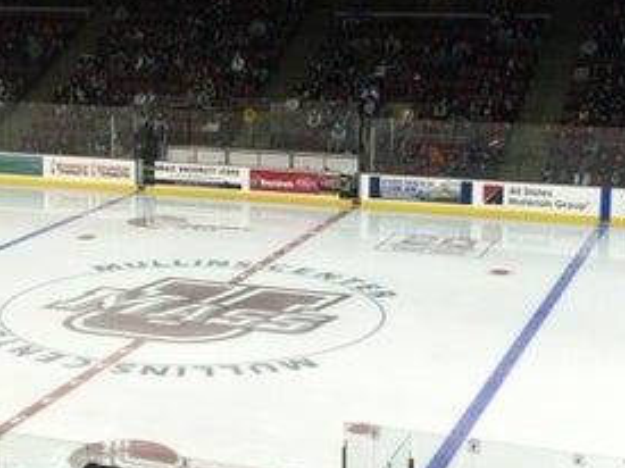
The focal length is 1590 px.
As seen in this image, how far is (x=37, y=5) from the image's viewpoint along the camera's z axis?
36955mm

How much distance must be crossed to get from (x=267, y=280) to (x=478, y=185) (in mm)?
6718

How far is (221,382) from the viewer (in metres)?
15.9

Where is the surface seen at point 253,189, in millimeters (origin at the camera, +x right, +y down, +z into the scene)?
(-1044, -784, 28239)

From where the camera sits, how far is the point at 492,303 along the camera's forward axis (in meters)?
19.9

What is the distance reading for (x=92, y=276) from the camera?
68.6 feet

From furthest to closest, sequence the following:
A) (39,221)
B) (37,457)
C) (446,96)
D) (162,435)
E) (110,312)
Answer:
(446,96) > (39,221) > (110,312) > (162,435) > (37,457)

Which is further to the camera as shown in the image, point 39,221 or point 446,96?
point 446,96

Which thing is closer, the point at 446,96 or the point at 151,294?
the point at 151,294

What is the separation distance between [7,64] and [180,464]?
25.6 metres

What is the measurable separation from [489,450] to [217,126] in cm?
1931

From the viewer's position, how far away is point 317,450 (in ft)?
45.5

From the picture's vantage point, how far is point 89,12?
36.1 metres

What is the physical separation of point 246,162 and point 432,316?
9.80 meters

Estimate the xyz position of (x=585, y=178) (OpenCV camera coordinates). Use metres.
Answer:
(4.33, -0.89, 26.09)

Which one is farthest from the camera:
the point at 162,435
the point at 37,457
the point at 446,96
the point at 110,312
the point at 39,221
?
the point at 446,96

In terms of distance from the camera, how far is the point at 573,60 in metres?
32.0

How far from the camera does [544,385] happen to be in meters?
16.2

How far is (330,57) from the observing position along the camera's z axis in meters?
32.5

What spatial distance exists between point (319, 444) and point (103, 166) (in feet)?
51.1

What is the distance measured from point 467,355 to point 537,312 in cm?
240

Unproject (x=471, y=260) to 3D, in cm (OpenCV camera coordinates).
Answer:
(221, 36, 2270)
